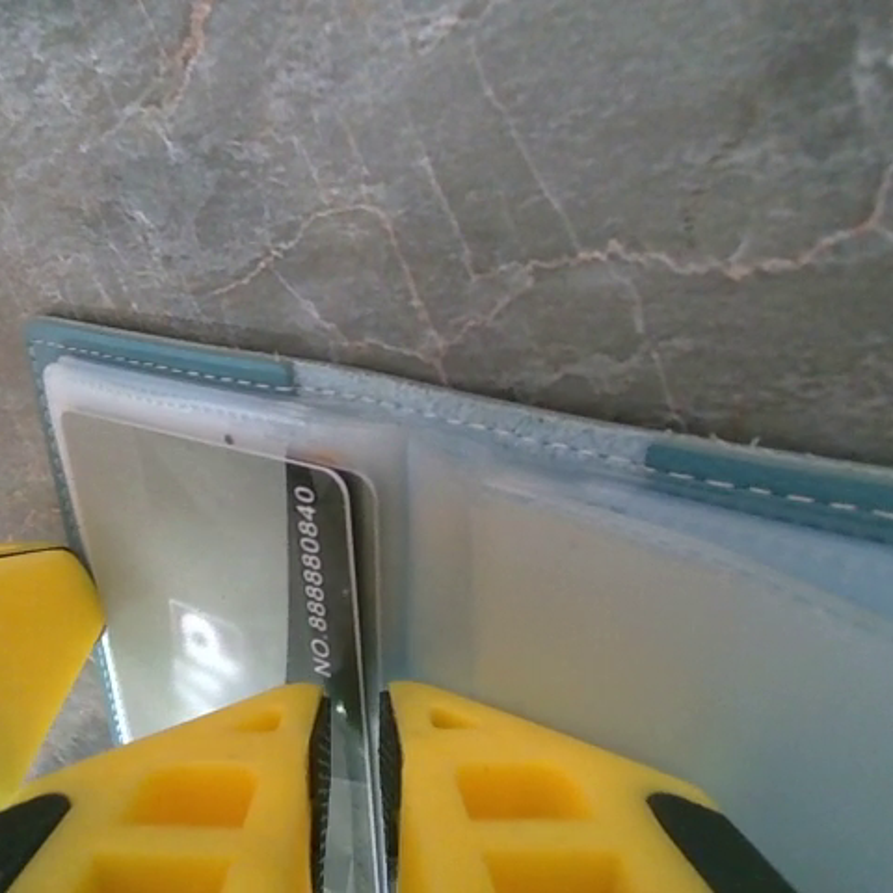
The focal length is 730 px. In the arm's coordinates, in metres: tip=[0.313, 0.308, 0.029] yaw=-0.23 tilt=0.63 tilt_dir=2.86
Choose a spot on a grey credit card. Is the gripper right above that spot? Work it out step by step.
Grey credit card: pixel (216, 540)
Going straight down, the gripper lands at: (373, 696)
Error right in the image ≈ -0.028 m
Error up in the image ≈ 0.014 m
Image right, in the arm's axes = (cos(yaw), sin(yaw)) = (cos(-0.23), sin(-0.23)) = (0.974, -0.228)
Image up, in the arm's axes = (-sin(yaw), cos(yaw)) = (0.228, 0.974)
Move = error right * image right + error up * image up = -0.028 * (0.974, -0.228) + 0.014 * (0.228, 0.974) = (-0.024, 0.020) m
Goal = tip + move = (0.313, 0.308) + (-0.024, 0.020) = (0.289, 0.328) m
Length of the move = sqrt((-0.024)^2 + 0.020^2) = 0.031 m
Lined up (within 0.02 m)? 0.031 >= 0.02, so no
